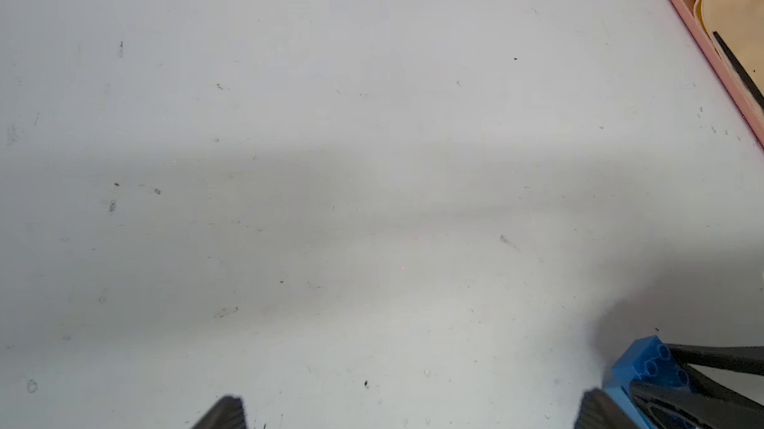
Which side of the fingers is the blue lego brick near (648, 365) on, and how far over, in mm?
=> right: 144
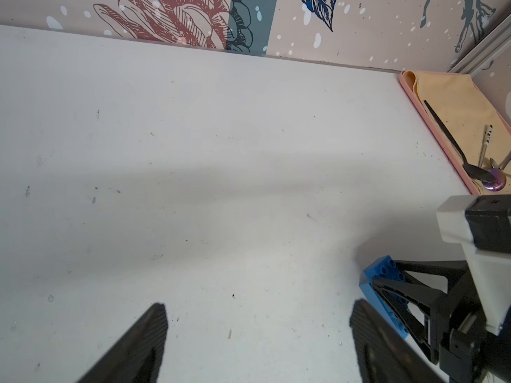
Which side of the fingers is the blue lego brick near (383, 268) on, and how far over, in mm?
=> right: 144
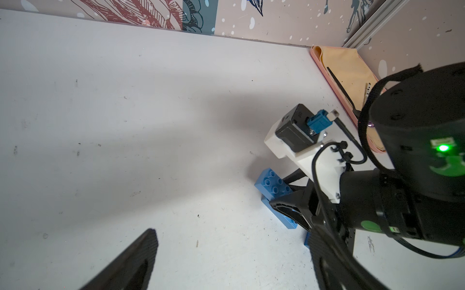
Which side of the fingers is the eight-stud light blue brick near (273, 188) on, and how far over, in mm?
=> right: 63
